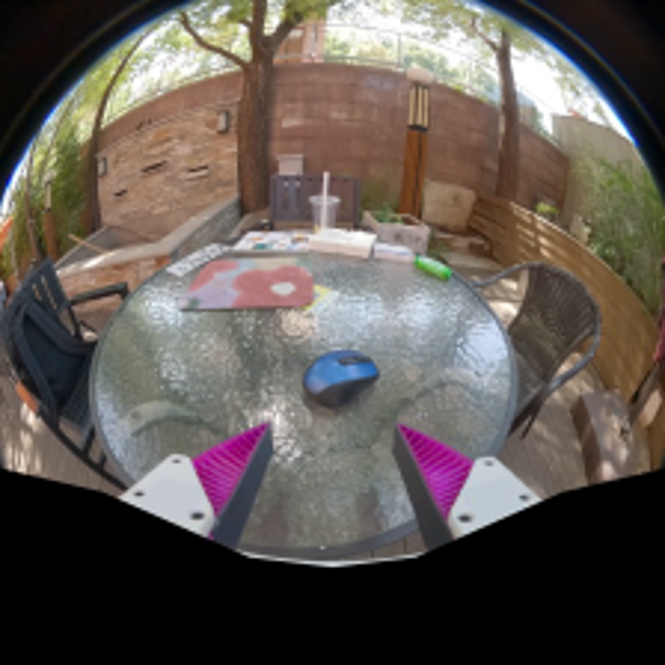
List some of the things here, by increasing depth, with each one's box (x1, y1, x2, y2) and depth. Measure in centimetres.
- blue computer mouse: [303, 350, 380, 407]; 27.9 cm
- red floral mouse pad: [178, 258, 315, 309]; 48.6 cm
- green bottle: [416, 255, 451, 279]; 56.9 cm
- white paper box: [309, 229, 377, 258]; 60.6 cm
- clear plastic cup: [309, 196, 341, 232]; 67.0 cm
- wooden bench: [270, 175, 359, 232]; 121.9 cm
- planter box: [362, 211, 430, 255]; 175.3 cm

